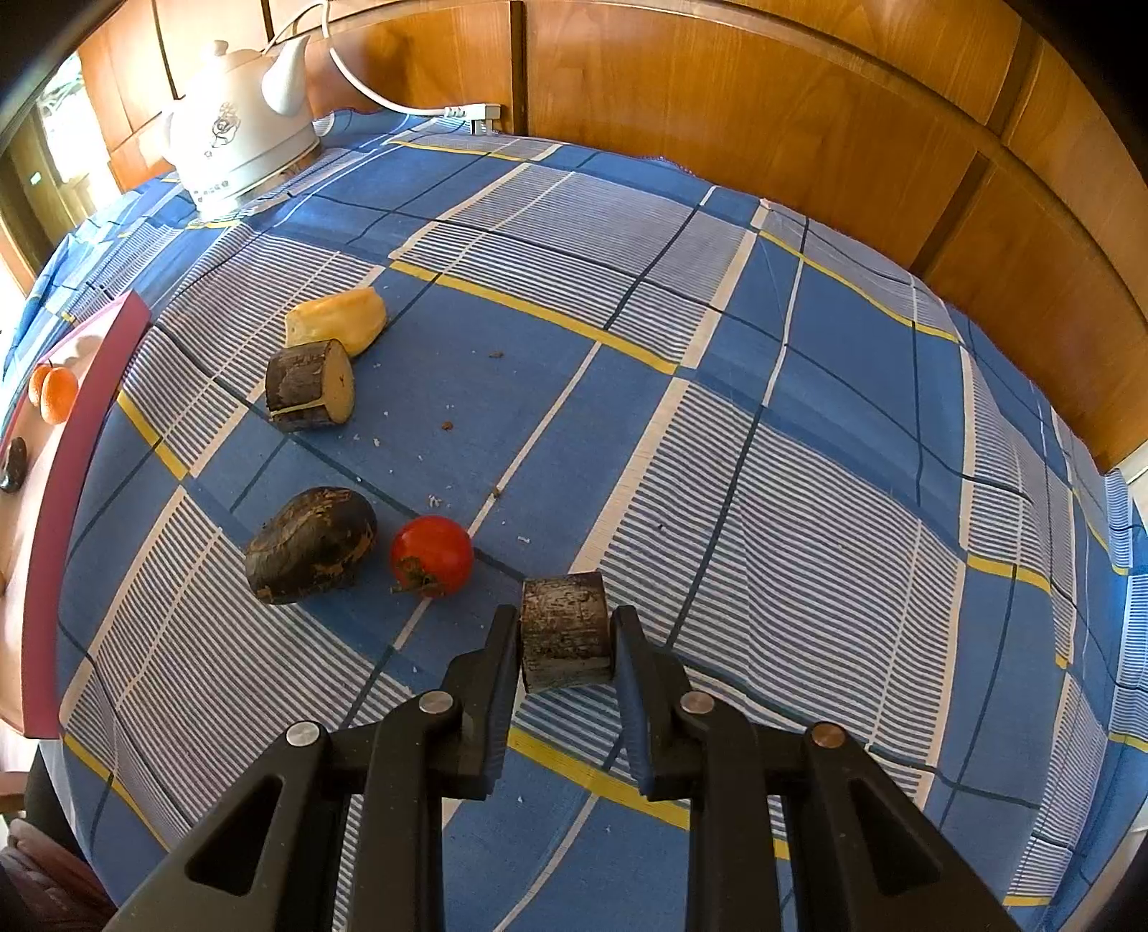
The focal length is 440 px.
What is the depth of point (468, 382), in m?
0.176
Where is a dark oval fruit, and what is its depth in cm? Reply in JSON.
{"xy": [311, 543], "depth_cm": 10.8}
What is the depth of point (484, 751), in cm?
6.8
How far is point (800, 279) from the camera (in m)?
0.219
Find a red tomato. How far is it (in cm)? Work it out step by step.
Location: (431, 556)
Edge pixels: (422, 596), (441, 516)
Size in the image = √((441 − 422)² + (596 − 516)²) = 82 px
True size ≈ 2.5 cm
Depth = focal length × true size ÷ size in the image = 440 × 2.5 ÷ 82 = 13.4 cm
